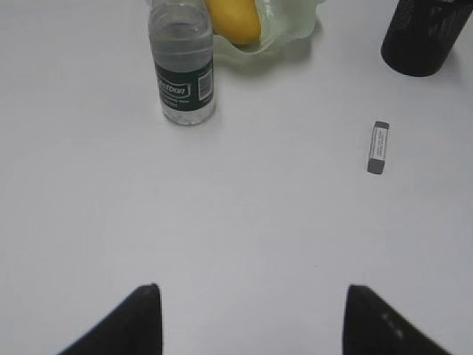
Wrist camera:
Along the approach axis only, how far from the fingertips to the eraser at (376, 163)? -> 34cm.
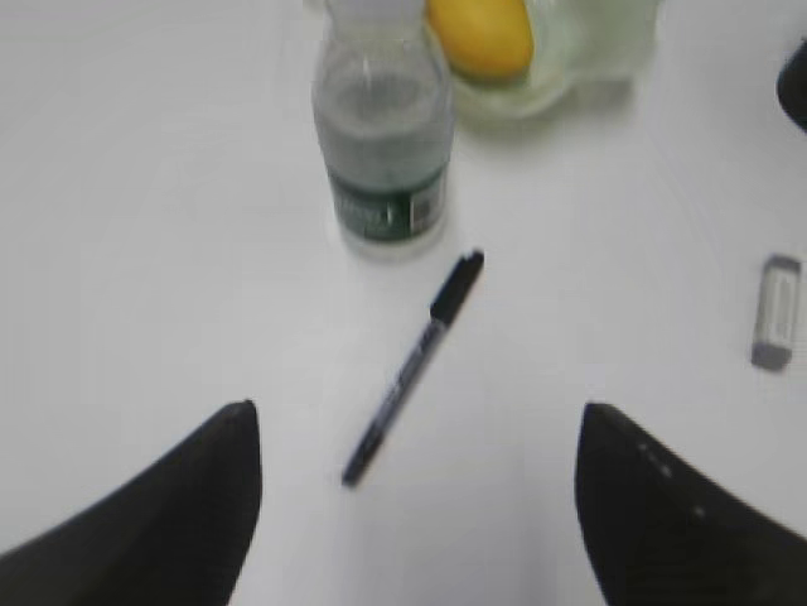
Along the approach axis only, how far from the fingertips to the pen at (444, 309)? -> 19cm.
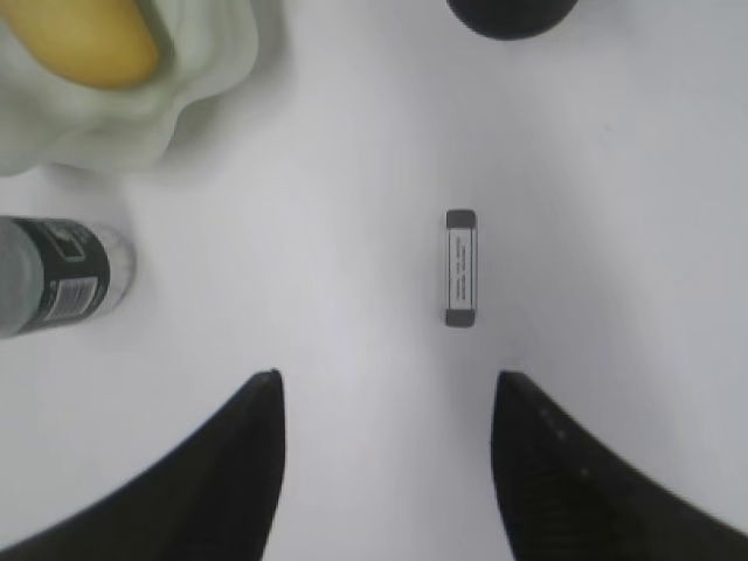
Along the approach axis only, how far from the fingertips to the bottle at (66, 269)? -> 15cm.
